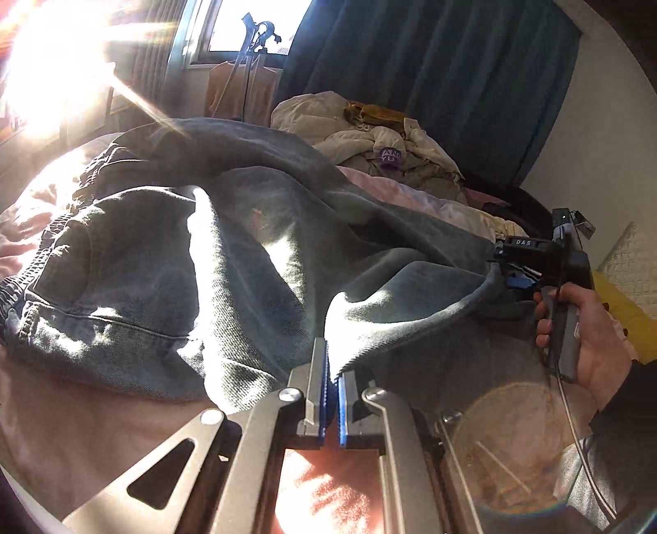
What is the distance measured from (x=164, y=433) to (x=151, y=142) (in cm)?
34.8

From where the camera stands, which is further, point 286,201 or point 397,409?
point 286,201

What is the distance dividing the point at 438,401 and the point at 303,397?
0.185m

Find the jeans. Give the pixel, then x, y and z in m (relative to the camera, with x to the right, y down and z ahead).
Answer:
(173, 263), at (-0.138, -0.014, 0.195)

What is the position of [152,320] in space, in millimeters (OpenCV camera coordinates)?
(-132, 31, 156)

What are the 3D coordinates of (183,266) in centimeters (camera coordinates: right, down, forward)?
(-12.7, -1.1, 19.8)

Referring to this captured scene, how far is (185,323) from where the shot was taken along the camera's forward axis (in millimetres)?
173

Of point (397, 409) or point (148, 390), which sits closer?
point (397, 409)

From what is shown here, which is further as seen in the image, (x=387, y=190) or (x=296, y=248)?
(x=387, y=190)

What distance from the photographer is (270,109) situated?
111.0 centimetres

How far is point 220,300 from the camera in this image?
14.4 centimetres

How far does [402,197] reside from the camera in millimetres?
492

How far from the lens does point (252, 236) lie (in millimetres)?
222

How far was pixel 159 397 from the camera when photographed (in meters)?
0.129

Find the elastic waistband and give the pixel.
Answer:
(49, 234)

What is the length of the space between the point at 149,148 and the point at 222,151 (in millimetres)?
117

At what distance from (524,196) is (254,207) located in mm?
1805

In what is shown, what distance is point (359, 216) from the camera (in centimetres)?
29.6

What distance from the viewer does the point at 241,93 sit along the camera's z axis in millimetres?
944
